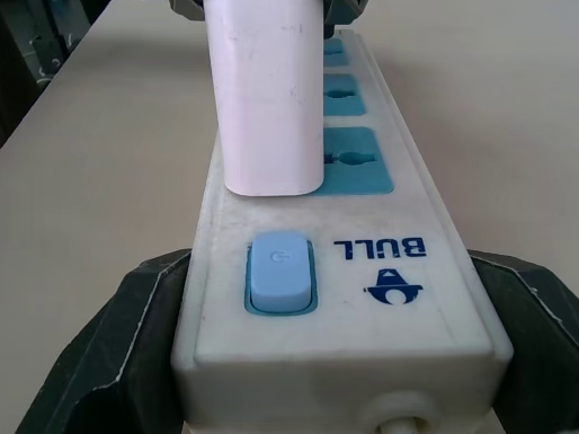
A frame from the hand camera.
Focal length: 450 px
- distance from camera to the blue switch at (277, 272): 3.1 inches
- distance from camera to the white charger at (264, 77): 3.4 inches
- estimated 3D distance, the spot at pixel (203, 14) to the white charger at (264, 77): 0.8 inches
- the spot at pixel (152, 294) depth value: 2.9 inches
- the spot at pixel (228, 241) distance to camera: 3.6 inches
